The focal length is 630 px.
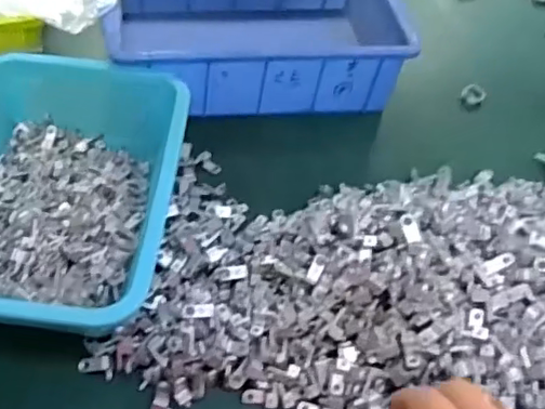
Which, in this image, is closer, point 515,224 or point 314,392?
point 314,392

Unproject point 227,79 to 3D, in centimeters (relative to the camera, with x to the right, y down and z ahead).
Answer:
(-4.4, -12.0, 60.7)

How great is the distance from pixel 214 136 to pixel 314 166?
102 mm

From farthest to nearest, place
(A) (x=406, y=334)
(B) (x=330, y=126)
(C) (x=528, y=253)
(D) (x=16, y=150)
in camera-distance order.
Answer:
1. (B) (x=330, y=126)
2. (D) (x=16, y=150)
3. (C) (x=528, y=253)
4. (A) (x=406, y=334)

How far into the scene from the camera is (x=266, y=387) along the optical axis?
446mm

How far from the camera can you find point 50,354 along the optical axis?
499 mm

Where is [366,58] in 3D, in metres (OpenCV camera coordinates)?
(0.087, -0.139, 0.626)

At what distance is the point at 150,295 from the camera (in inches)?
18.60

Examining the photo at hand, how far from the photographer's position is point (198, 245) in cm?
50.6

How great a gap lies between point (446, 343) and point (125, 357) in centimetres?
22.1

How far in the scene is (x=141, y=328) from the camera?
458 mm

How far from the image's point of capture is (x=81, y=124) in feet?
1.93

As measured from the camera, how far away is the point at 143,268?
432 millimetres

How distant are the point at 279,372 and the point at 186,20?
1.536 feet

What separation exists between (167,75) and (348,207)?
8.09 inches

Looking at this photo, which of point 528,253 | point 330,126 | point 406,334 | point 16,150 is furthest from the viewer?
point 330,126

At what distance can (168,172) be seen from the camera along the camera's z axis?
485 millimetres

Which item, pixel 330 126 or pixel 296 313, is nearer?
pixel 296 313

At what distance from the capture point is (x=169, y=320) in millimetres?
456

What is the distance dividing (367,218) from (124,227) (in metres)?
0.19

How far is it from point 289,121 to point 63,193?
0.27m

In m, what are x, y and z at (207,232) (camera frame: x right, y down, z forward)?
(-0.055, 0.023, 0.527)

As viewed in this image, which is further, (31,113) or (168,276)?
(31,113)
